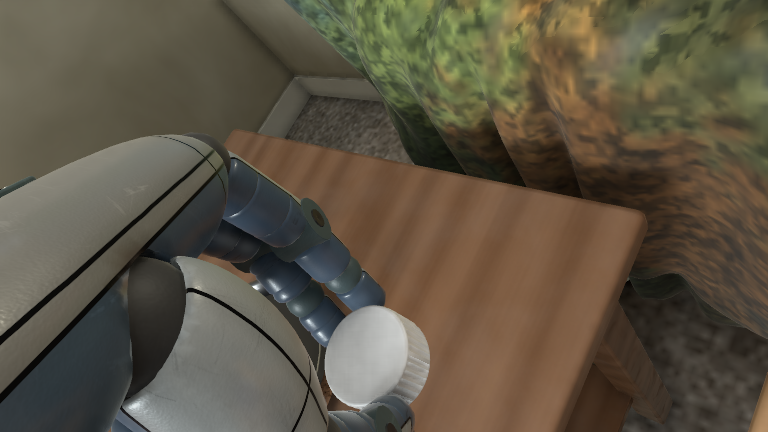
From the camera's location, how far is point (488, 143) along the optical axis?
0.49 meters

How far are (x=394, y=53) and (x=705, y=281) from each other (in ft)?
1.24

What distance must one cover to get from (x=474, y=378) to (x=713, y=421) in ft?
1.86

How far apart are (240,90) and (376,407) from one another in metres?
1.49

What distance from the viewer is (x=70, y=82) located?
3.896ft

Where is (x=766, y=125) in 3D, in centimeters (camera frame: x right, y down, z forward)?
(20.1, -4.7, 26.3)

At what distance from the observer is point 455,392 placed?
0.34 m

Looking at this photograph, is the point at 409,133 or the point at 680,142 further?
the point at 409,133

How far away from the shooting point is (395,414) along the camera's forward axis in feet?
0.47

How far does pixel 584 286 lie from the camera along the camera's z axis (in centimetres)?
33.2

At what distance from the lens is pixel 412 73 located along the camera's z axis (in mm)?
469

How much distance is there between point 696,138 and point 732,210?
0.08 m

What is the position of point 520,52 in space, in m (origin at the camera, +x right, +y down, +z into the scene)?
(0.099, -0.119, 0.364)

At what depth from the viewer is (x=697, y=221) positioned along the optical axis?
40.6cm

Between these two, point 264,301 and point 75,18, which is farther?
point 75,18

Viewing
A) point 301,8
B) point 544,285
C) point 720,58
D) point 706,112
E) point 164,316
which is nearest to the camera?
point 164,316

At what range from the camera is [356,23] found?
49.2 cm

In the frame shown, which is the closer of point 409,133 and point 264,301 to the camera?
point 264,301

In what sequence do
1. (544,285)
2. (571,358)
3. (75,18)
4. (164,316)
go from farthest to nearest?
(75,18), (544,285), (571,358), (164,316)

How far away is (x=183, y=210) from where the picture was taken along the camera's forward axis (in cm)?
9.5

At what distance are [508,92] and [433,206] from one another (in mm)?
112

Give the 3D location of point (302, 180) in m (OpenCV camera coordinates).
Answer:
(-0.090, -0.039, 0.552)

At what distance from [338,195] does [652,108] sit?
29.4 centimetres
